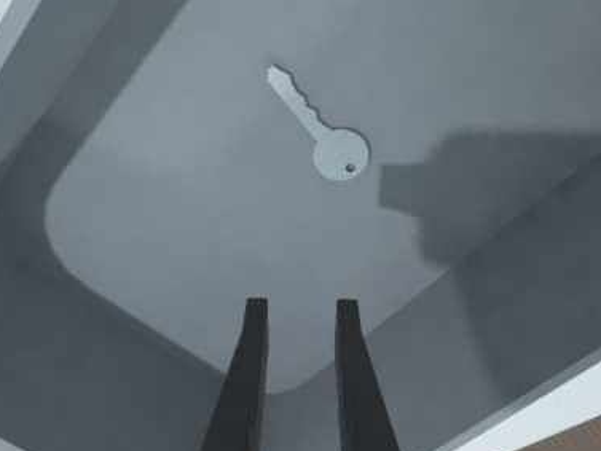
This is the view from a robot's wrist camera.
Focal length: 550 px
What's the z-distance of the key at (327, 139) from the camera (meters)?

0.222 meters

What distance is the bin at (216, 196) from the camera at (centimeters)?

24.1 centimeters

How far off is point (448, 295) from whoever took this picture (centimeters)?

24.4 centimeters

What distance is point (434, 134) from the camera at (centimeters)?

22.2 centimeters

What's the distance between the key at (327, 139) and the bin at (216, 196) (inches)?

2.2 inches

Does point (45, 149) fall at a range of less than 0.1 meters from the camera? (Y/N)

N

